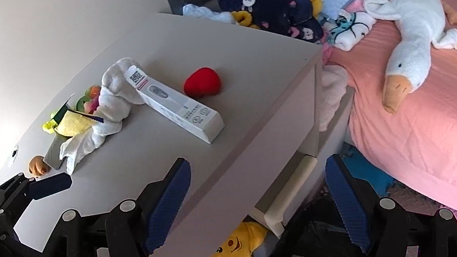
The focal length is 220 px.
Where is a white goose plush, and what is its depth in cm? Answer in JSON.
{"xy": [416, 8], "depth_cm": 63.7}
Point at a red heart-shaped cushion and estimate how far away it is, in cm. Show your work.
Pixel: (204, 82)
Opposite edges: (183, 86), (220, 78)
Size in the image = √((220 − 183)² + (86 − 78)²) = 38 px
True size ≈ 4.8 cm
Depth = focal length × true size / size in the image = 220 × 4.8 / 38 = 27.8 cm
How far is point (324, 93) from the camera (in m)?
0.603
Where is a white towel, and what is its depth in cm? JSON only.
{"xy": [117, 95], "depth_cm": 26.2}
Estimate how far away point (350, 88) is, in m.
0.660
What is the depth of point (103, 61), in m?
0.436
